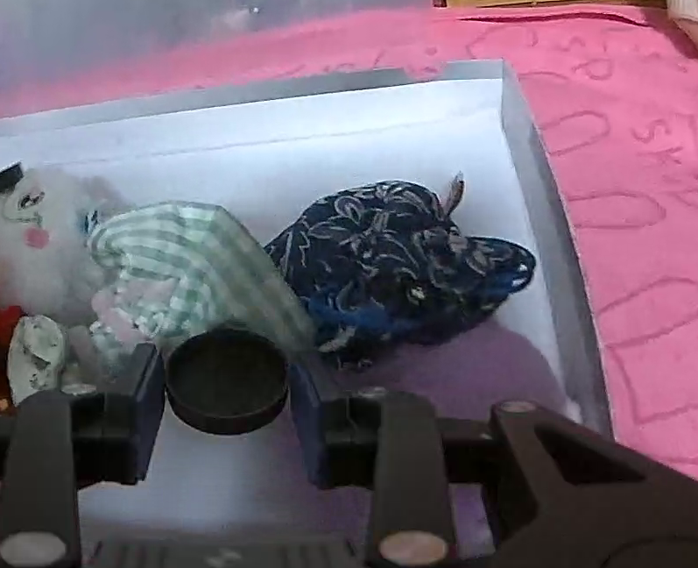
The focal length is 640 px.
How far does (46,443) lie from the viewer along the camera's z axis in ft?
0.246

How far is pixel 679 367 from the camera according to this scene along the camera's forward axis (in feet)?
0.650

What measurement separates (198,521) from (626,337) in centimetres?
14.9

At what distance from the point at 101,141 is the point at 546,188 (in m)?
0.212

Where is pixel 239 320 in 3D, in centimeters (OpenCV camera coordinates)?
(-2.7, 0.9, 16.2)

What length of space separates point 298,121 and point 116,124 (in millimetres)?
90

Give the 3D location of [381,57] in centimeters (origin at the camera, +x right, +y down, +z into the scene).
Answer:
(2.0, -12.3, 34.3)

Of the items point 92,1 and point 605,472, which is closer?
point 605,472

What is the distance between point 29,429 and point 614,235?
0.731ft

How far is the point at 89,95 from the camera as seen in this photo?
0.364m

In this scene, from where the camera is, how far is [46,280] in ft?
0.669

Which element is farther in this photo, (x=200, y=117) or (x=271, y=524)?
(x=200, y=117)

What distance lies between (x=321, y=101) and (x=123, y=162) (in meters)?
0.101

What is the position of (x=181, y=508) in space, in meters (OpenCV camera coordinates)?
(-0.047, 0.067, 0.181)

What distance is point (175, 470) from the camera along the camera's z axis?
0.190 meters

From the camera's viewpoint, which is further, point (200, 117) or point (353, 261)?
point (200, 117)

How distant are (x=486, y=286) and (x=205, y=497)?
10.1 cm

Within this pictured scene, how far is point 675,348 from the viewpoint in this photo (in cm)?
20.4

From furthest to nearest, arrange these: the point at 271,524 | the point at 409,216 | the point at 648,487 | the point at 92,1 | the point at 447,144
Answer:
the point at 92,1, the point at 447,144, the point at 409,216, the point at 271,524, the point at 648,487

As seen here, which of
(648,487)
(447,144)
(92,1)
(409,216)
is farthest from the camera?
(92,1)

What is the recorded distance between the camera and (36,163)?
0.307m

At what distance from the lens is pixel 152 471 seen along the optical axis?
19.1 cm

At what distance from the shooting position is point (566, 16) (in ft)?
1.177
